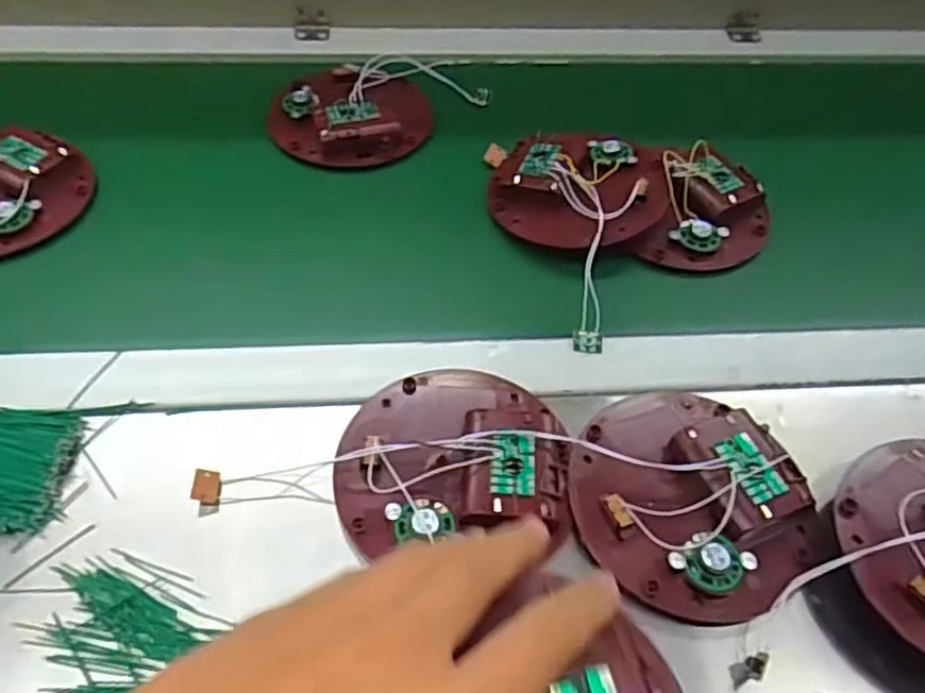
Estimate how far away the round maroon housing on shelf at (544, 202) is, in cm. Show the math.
Edge pixels: (487, 193), (668, 193)
Real size ≈ 12.3 cm
Size in pixels = 668 - 487 = 181 px
Focal length ≈ 730 px
Distance = focal length * real size / size in pixels = 730 * 12.3 / 181 = 49.6 cm
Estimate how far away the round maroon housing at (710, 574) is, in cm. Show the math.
Edge pixels: (575, 529), (829, 531)
Real size ≈ 12.7 cm
Size in pixels = sqrt((829 - 575)^2 + (531 - 529)^2) = 254 px
Distance = focal length * real size / size in pixels = 730 * 12.7 / 254 = 36.5 cm
